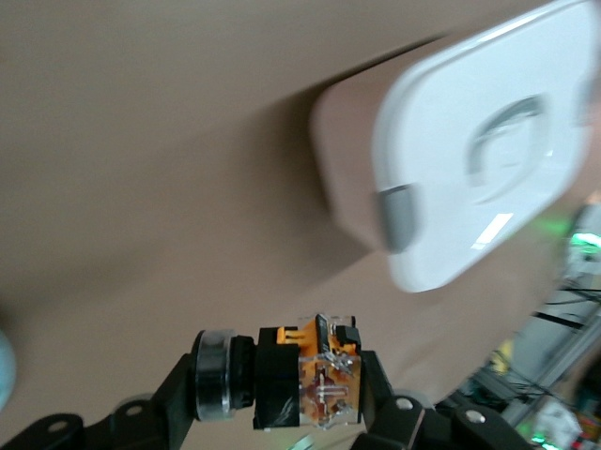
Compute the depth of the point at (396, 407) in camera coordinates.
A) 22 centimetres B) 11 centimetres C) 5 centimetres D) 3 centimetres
B

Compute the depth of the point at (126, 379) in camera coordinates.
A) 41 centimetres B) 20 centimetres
A

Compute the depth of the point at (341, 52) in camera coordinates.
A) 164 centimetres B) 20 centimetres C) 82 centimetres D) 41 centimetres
D

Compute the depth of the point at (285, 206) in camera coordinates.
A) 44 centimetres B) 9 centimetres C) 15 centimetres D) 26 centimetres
A

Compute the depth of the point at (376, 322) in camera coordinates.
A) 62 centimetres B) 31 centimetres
A

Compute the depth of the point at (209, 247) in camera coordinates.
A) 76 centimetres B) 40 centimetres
B

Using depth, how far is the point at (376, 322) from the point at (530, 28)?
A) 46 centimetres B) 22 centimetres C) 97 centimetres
A

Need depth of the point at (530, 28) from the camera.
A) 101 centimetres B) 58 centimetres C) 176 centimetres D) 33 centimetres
D

